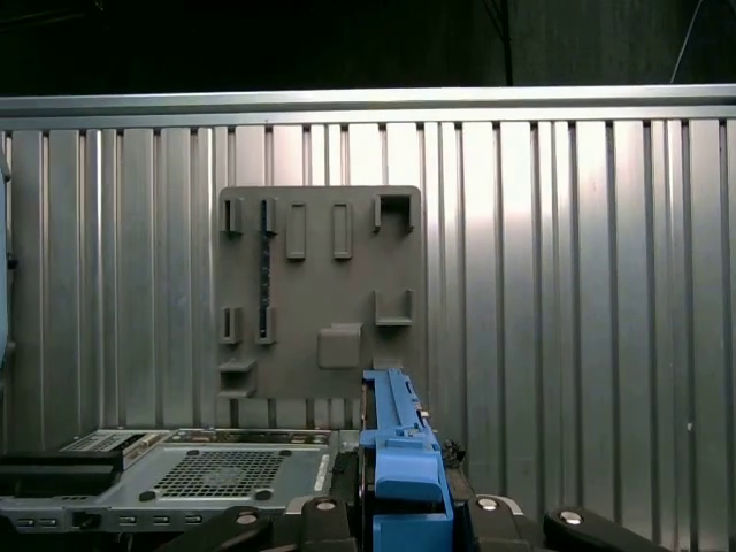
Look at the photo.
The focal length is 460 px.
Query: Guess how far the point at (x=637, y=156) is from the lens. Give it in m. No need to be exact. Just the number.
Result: 0.47
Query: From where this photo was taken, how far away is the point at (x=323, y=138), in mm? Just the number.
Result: 472
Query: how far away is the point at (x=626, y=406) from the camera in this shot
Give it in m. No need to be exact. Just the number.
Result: 0.47
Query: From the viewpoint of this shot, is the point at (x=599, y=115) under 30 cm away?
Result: nope
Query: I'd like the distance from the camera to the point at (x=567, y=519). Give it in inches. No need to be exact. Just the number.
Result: 4
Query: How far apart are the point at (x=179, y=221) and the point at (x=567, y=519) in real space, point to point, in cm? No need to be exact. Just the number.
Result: 46
